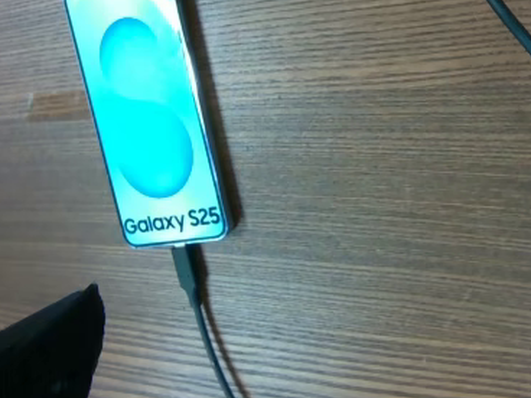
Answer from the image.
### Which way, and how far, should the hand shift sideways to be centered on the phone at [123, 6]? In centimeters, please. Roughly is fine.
left 11

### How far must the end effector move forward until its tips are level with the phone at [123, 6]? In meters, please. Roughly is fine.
0.17

